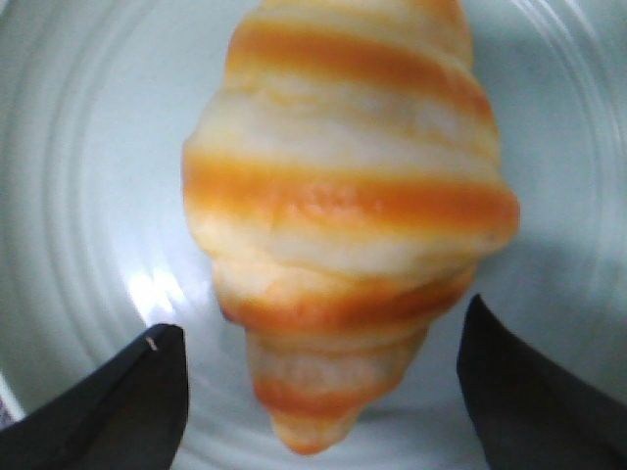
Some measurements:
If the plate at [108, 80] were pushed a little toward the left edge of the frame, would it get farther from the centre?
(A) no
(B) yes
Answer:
B
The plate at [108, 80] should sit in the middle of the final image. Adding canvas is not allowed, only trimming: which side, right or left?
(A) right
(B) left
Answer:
A
